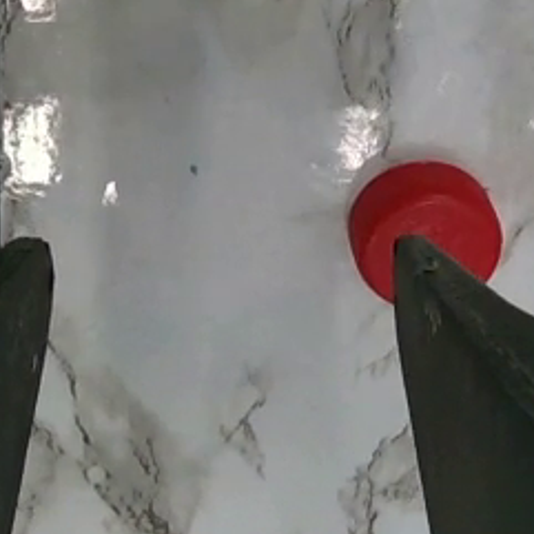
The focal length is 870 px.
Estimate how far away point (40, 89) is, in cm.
17.9
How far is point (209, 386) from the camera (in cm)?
21.3
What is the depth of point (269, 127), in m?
0.18
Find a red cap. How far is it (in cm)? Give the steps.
Position in the image: (433, 202)
Edge pixels: (350, 243), (493, 209)
Apparent span = √((493 − 350)² + (243 − 209)²) = 147 px
True span ≈ 3.1 cm
Distance from the camera = focal length × true span ÷ apparent span = 870 × 3.1 ÷ 147 = 18.3 cm
